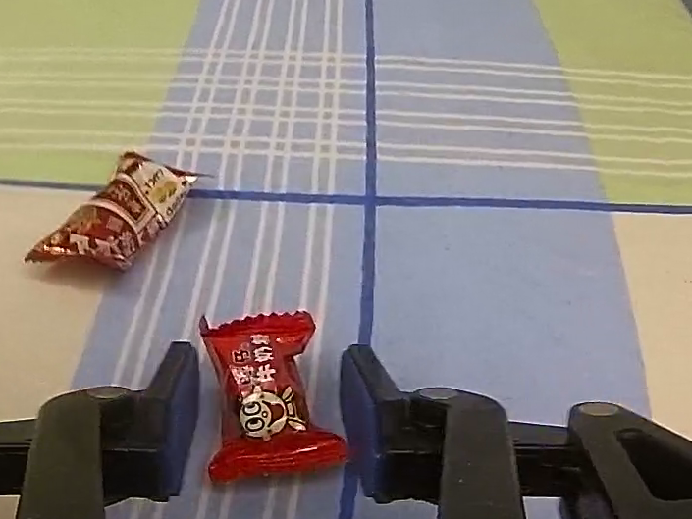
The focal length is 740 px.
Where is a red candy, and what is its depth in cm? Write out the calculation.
Pixel: (267, 426)
Edges: (266, 315), (277, 472)
Size in the image = √((277 - 266)² + (472 - 315)²) = 157 px
True size ≈ 3.5 cm
Distance = focal length · true size / size in the image = 740 · 3.5 / 157 = 16.5 cm
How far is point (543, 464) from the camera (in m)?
0.084
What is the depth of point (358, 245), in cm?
20.9
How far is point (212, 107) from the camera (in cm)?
25.8
